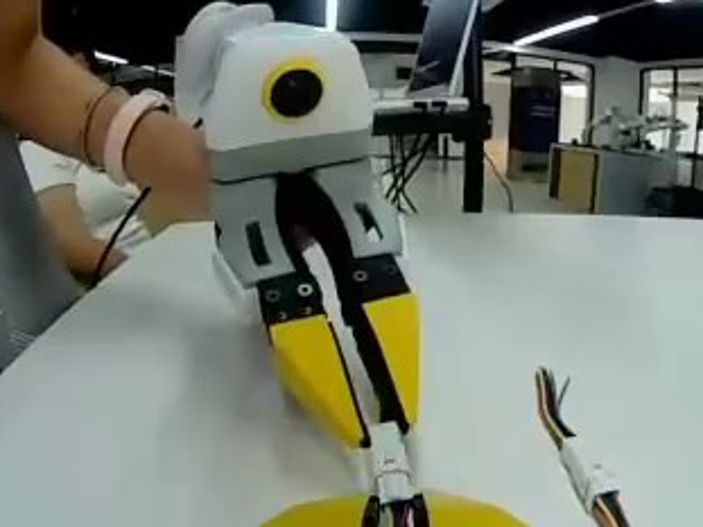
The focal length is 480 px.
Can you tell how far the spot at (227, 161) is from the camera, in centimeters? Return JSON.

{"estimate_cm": 20.5}

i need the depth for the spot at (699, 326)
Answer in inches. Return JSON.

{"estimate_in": 10.6}

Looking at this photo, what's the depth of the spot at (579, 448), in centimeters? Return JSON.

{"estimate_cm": 15.8}

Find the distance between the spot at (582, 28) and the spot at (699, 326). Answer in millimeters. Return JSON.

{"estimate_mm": 6084}

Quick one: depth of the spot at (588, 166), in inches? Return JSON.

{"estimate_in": 179.9}

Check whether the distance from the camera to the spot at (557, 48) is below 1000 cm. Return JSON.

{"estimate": true}

